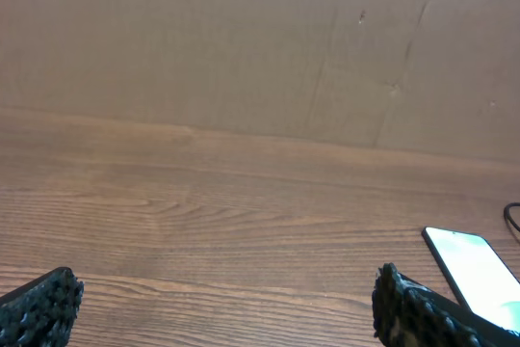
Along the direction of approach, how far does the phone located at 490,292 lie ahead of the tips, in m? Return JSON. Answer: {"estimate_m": 0.162}
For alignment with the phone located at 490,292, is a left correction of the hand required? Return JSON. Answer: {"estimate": false}
